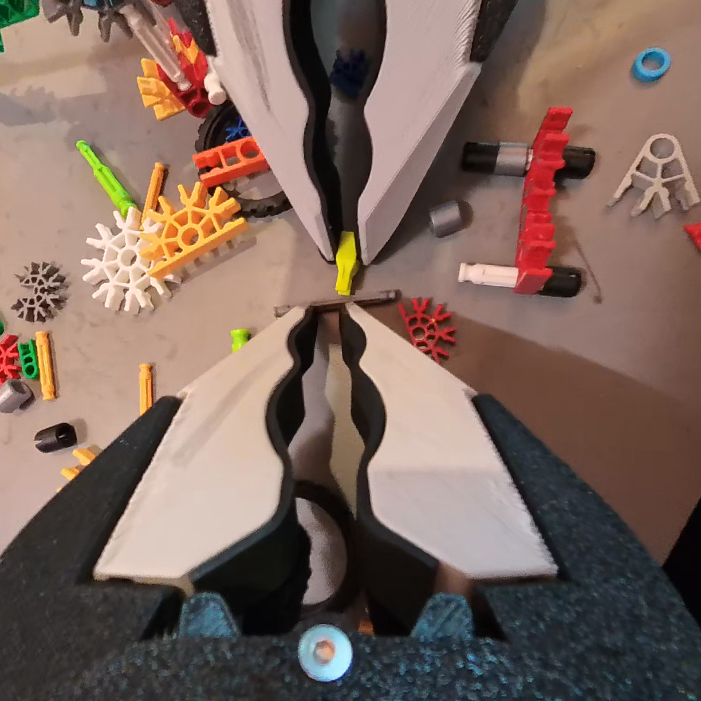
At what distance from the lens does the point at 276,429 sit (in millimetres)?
87

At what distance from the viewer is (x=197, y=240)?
0.521 ft

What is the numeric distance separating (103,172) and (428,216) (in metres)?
0.12

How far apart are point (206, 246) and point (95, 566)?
0.11 metres

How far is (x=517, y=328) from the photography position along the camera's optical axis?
0.479 feet

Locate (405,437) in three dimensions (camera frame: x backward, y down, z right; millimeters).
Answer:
(-86, 16, 10)

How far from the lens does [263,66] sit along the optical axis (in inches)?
4.32

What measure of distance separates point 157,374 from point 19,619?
0.366ft

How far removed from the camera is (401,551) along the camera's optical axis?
0.220ft

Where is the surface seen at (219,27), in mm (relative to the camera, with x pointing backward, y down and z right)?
(-106, -74, -30)

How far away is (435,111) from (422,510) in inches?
3.47

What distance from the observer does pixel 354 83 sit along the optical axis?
0.16 m

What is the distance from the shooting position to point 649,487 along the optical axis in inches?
5.31

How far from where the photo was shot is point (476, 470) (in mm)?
79

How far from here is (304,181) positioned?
128 millimetres

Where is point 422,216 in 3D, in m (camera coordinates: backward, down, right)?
(-0.155, -0.044, 0.024)
